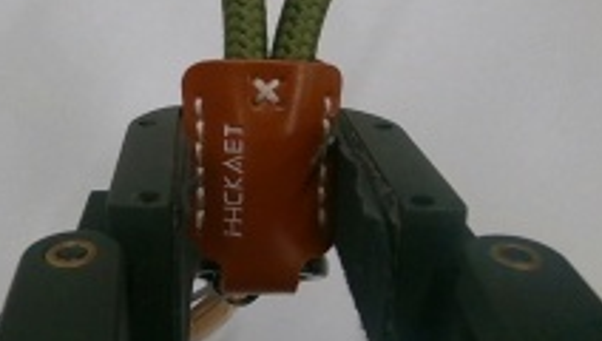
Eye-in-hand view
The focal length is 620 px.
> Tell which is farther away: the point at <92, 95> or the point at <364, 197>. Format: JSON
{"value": "point at <92, 95>"}
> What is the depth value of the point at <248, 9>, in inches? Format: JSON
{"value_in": 4.0}
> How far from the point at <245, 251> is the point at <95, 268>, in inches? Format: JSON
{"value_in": 1.4}
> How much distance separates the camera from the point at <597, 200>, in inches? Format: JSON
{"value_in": 10.5}
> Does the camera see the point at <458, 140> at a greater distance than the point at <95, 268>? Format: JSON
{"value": true}
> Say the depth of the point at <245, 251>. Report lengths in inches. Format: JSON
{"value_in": 4.0}
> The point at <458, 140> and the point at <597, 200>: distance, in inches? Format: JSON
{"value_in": 2.6}
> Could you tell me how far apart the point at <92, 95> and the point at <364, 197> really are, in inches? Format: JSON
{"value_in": 5.6}
